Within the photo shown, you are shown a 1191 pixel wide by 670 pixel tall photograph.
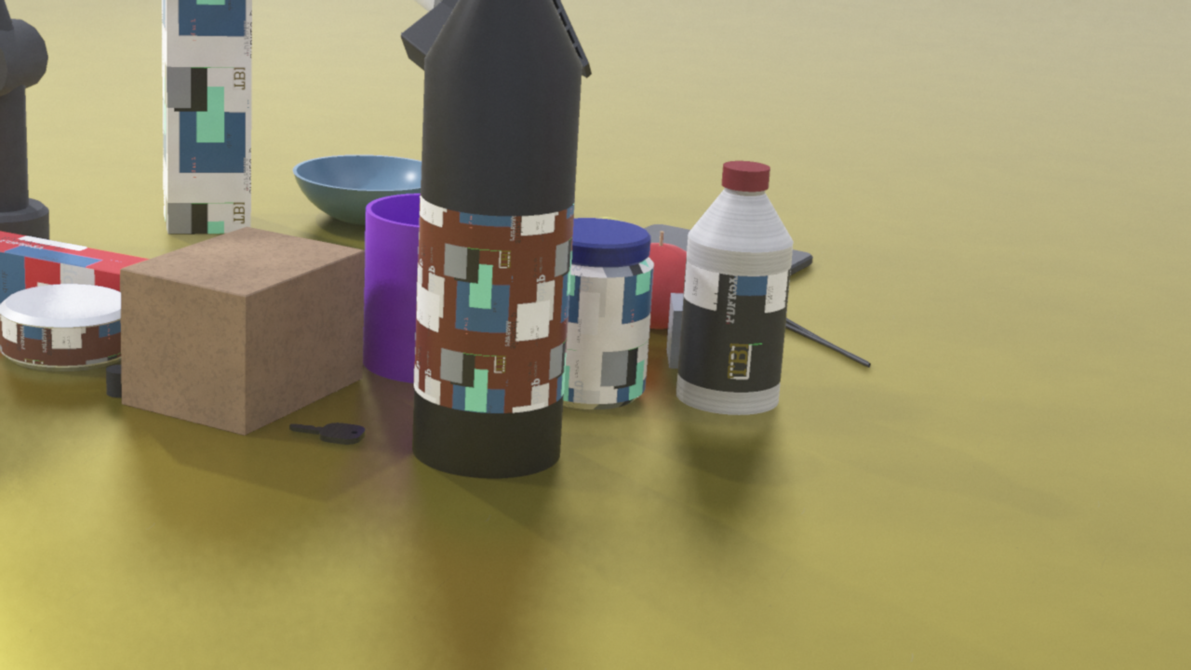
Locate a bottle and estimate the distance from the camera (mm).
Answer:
(735, 299), 1239 mm

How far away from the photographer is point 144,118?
1995 mm

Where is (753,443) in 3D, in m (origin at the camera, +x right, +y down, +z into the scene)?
(0.097, 0.066, 1.215)

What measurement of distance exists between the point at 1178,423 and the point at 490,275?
19.28 inches

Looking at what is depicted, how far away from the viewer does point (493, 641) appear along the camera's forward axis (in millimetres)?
941

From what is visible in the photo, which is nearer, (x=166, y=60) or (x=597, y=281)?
(x=597, y=281)

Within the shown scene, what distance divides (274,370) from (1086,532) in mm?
483

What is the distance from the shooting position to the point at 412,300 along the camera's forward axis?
126.7 cm

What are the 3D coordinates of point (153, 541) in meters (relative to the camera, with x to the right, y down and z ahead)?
(-0.229, 0.107, 1.027)

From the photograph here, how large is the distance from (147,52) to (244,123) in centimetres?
82.3

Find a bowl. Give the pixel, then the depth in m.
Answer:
(355, 178), 1.720 m

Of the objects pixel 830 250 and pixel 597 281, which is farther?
pixel 830 250

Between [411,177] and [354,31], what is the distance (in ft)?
2.976

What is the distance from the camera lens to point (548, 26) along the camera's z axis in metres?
1.080

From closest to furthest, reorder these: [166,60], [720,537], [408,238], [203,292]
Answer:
[720,537] → [203,292] → [408,238] → [166,60]

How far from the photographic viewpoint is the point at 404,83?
7.395 ft

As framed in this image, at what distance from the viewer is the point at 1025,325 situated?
1488 mm

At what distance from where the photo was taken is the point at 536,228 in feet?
3.599

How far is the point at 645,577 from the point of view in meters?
1.020
